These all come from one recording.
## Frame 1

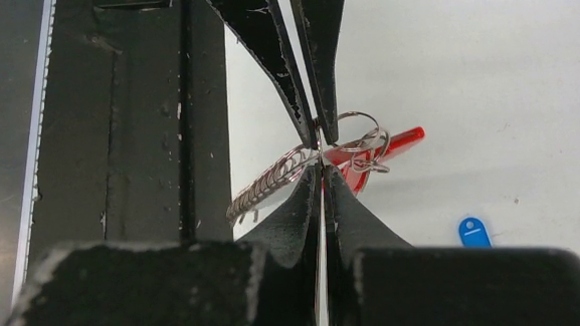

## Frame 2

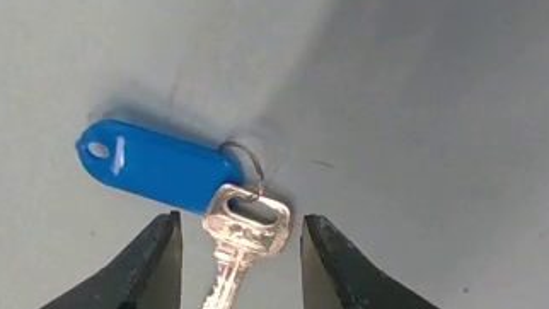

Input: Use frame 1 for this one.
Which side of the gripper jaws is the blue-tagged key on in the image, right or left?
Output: right
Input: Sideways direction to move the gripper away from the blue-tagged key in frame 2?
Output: right
